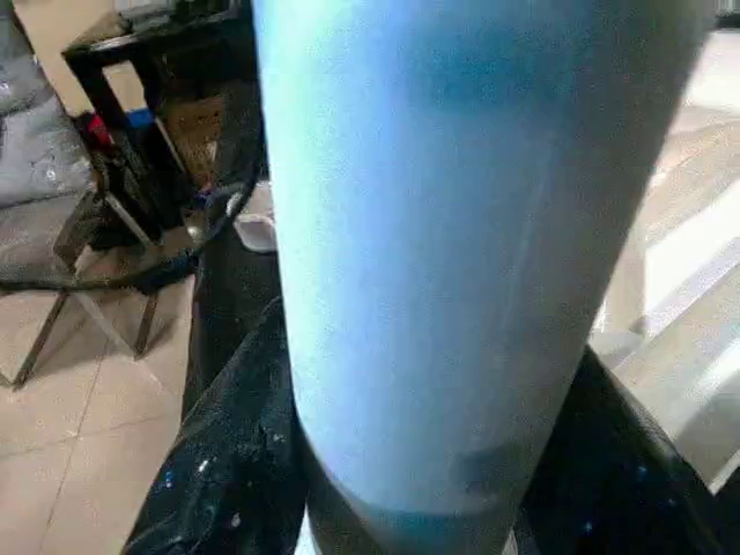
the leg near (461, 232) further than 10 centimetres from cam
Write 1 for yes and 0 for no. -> 0
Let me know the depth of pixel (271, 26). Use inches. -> 1.7
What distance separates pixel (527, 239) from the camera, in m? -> 0.046
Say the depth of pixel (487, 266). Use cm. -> 4.7
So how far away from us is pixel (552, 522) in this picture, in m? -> 0.072
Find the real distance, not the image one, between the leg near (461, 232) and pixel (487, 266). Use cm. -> 0.5
